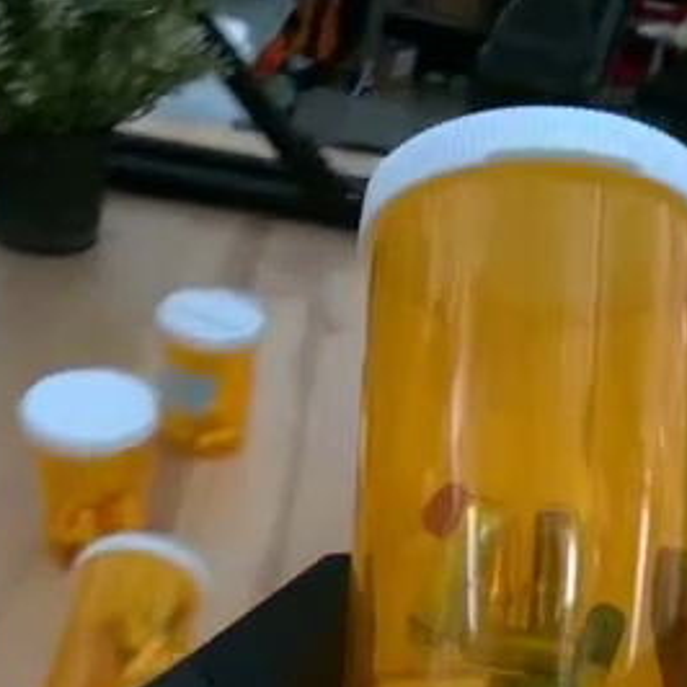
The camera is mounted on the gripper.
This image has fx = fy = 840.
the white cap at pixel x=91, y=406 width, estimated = 4.5 cm.
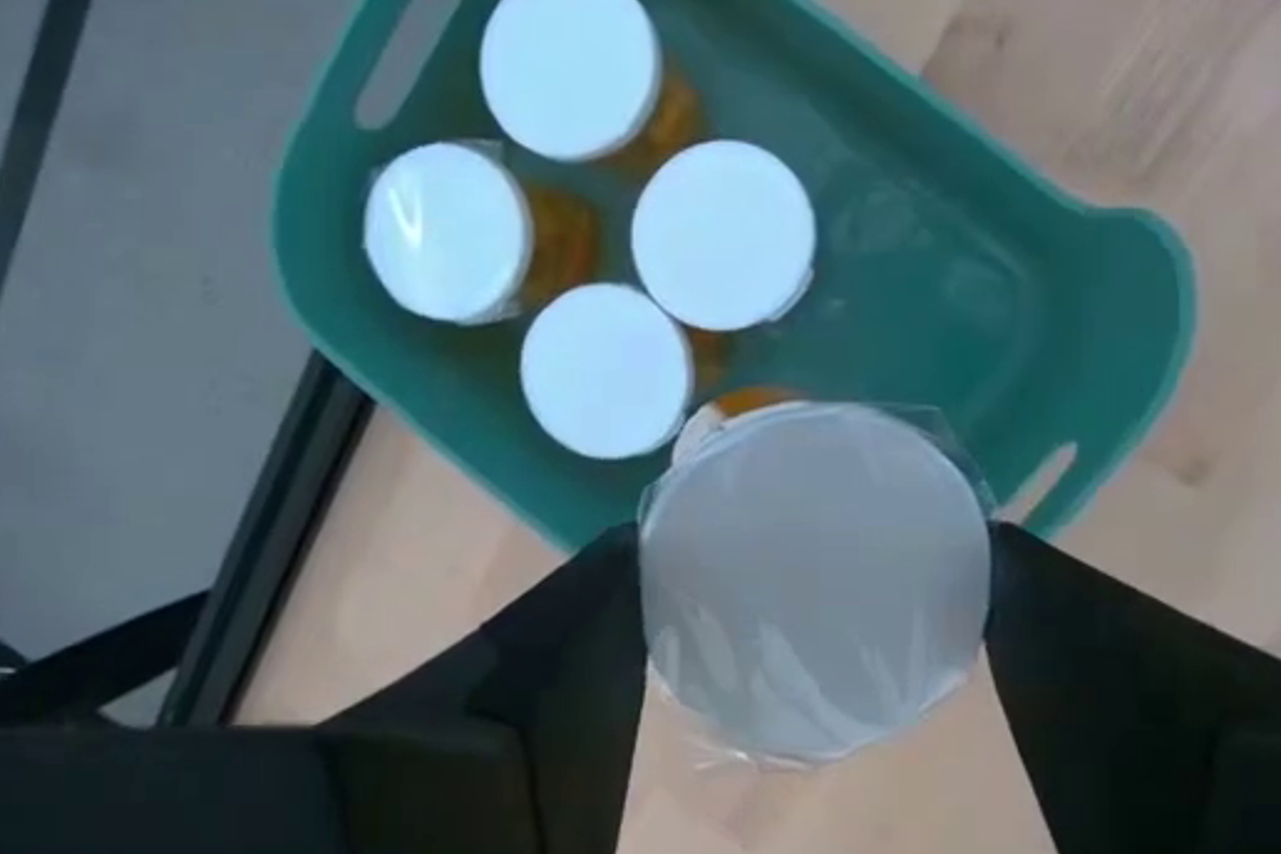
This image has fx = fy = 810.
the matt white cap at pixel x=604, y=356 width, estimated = 4.5 cm.
